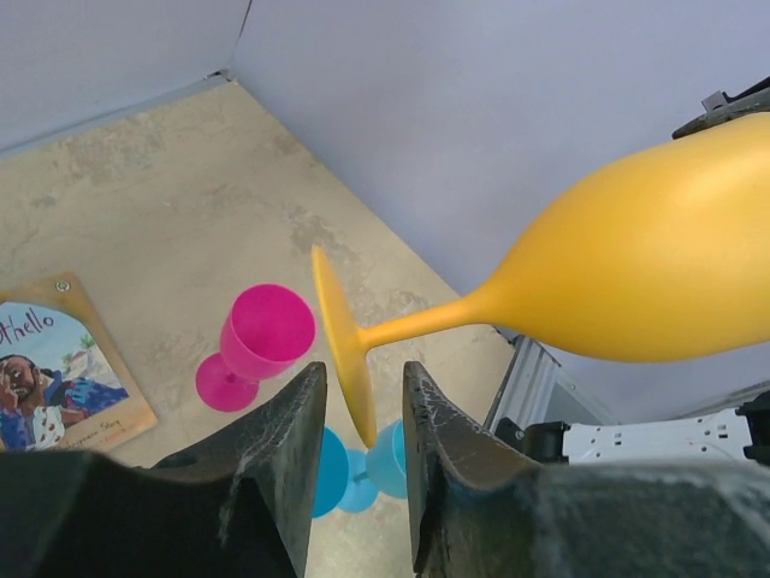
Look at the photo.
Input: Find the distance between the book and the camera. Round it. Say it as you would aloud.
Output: forty-six centimetres
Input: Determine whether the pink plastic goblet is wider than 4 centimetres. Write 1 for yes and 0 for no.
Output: 1
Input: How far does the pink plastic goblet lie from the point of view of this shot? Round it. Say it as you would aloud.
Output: fifty-one centimetres
